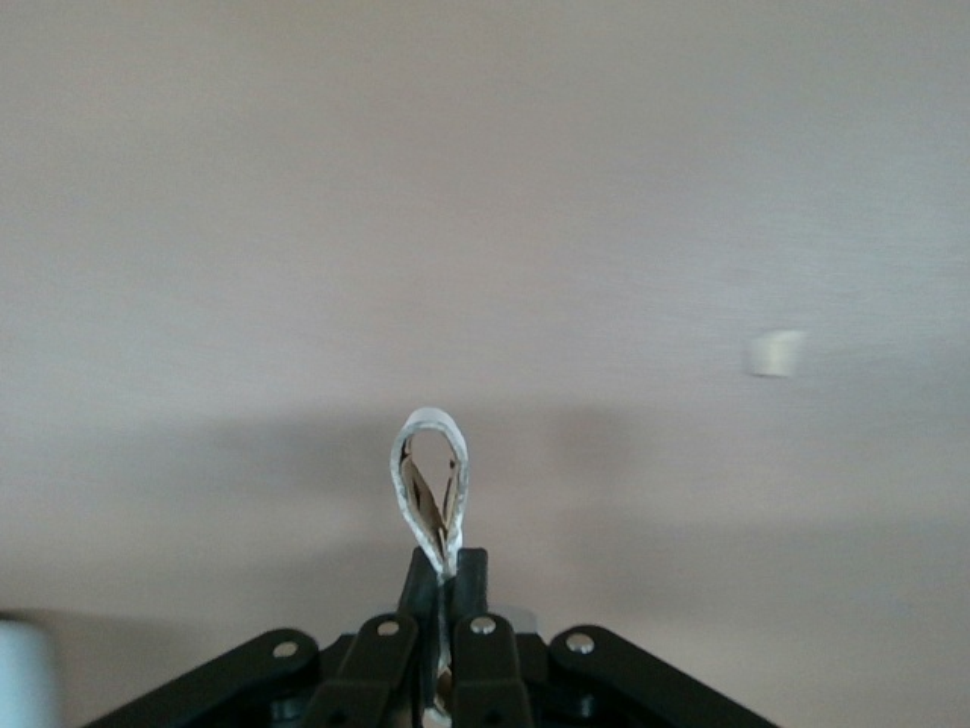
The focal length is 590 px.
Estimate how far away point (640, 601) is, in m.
0.21
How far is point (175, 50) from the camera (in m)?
0.24
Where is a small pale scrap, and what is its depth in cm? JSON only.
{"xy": [773, 355], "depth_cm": 20.7}
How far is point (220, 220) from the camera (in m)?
0.23
